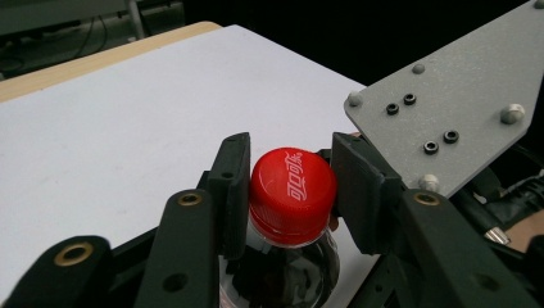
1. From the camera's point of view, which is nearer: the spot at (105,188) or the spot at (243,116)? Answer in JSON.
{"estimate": "spot at (105,188)"}
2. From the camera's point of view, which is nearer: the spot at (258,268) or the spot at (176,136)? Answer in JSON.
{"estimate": "spot at (258,268)"}
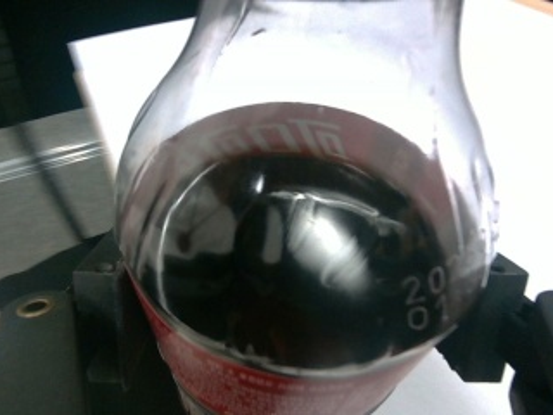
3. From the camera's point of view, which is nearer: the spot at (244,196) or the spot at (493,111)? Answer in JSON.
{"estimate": "spot at (244,196)"}
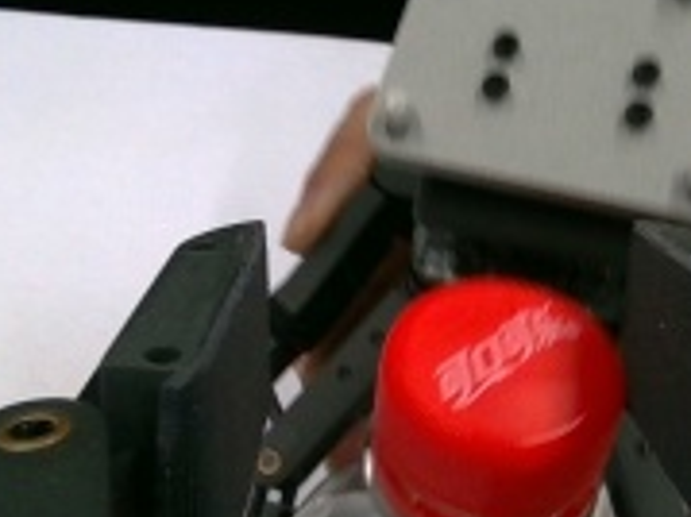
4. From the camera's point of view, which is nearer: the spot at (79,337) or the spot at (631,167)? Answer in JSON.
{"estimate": "spot at (631,167)"}
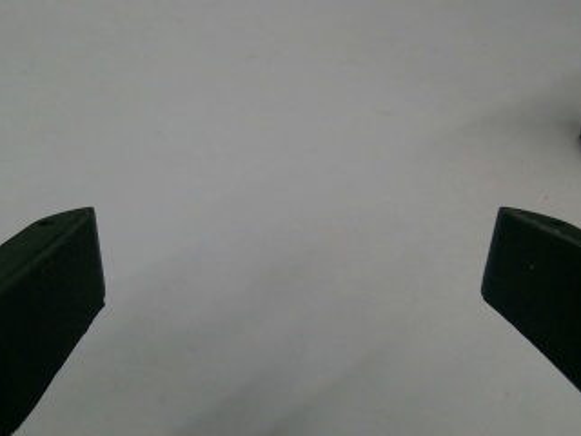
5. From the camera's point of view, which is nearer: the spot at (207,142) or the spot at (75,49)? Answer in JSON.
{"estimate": "spot at (207,142)"}
